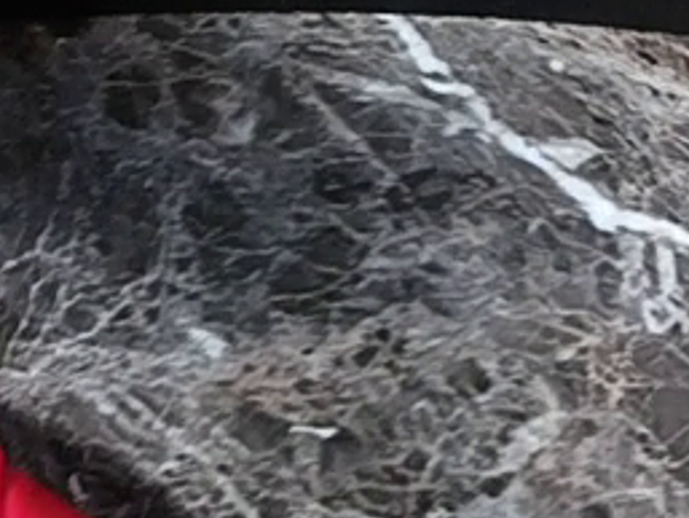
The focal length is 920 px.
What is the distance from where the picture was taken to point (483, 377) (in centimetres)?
18.3

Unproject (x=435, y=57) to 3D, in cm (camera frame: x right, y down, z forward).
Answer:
(2.2, -4.8, 21.7)

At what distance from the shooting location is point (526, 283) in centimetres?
19.1

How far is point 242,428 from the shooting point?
18.2 centimetres

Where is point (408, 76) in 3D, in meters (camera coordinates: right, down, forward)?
(0.015, -0.043, 0.215)

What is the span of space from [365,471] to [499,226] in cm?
6.0

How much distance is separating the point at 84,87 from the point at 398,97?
7.7 centimetres

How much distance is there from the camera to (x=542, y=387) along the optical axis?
181 mm

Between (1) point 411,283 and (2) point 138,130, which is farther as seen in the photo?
(2) point 138,130

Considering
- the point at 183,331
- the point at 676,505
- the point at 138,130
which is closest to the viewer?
the point at 676,505

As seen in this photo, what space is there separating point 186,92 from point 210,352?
0.067 m

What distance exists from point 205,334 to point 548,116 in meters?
0.092

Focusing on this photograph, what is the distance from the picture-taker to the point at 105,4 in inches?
8.86

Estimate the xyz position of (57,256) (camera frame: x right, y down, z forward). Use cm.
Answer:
(-6.4, -0.1, 20.1)

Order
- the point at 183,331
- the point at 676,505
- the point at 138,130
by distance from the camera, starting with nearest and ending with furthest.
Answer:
the point at 676,505
the point at 183,331
the point at 138,130

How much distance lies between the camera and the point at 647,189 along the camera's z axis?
199 mm

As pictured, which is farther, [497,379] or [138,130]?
[138,130]

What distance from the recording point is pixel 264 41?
0.222 meters

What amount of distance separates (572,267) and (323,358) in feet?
0.185

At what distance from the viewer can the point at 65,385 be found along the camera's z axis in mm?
188

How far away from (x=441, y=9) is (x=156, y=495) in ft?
0.432

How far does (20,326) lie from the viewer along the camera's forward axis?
0.194 m
